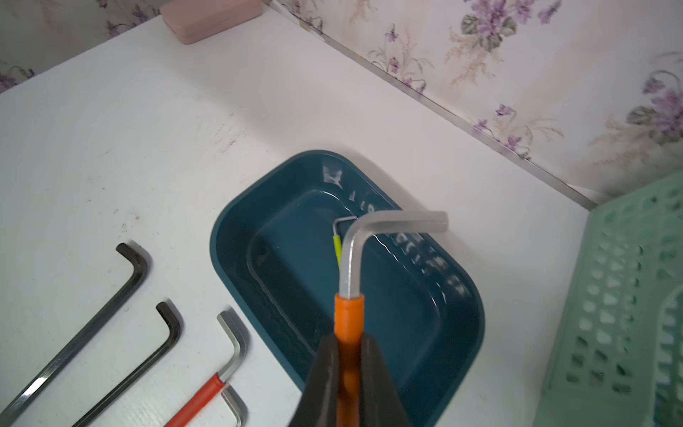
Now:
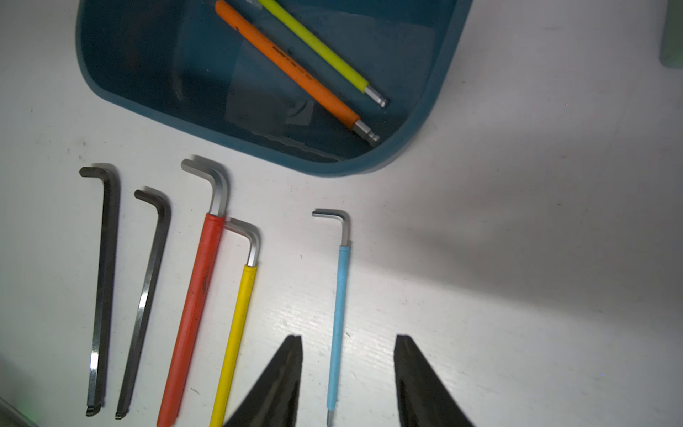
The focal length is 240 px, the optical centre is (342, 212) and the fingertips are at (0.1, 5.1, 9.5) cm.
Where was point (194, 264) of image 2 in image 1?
[174, 415]
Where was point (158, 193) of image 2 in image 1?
[179, 319]
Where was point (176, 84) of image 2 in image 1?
[250, 244]
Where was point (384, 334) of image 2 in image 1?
out of view
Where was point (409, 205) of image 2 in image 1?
out of view
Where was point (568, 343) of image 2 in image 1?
out of view
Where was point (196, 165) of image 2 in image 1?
[230, 324]
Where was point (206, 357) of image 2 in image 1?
out of view
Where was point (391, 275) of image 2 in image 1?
out of view
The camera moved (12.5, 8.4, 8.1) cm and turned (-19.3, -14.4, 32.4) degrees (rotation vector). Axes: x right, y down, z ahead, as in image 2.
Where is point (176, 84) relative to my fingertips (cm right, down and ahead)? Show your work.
Match in image 1: (250, 244)
Lens distortion: small
With the camera's turn undone = (250, 244) rotated by (19.3, 14.4, -32.4) degrees = (320, 192)
Disparity in x = 320 - 176 = 144 px
Pixels from centre = 320 - 342 = -22 px
Depth = (focal length * move right - pixels from centre * move ahead) / disparity = (240 * 12.5 - (-22) * 8.1) / 144 = (3000 - (-178.2)) / 144 = 3178.2 / 144 = 22.1 cm
Right of the camera ~ -15.3 cm
Down from the camera ~ -11.0 cm
From the fingertips = (right, down, depth) - fingertips = (-15.3, -11.0, 22.1) - (0.1, 5.1, 9.5) = (-15.4, -16.1, 12.6) cm
Between the fingers? no
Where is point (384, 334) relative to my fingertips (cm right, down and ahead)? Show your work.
Match in image 1: out of view, so can't triangulate
Depth ~ 16.6 cm
Right of the camera ~ 2.9 cm
Down from the camera ~ 7.9 cm
From the fingertips = (right, down, depth) - fingertips = (2.9, 7.9, 16.6) - (0.1, 5.1, 9.5) = (2.8, 2.8, 7.1) cm
Between the fingers? no
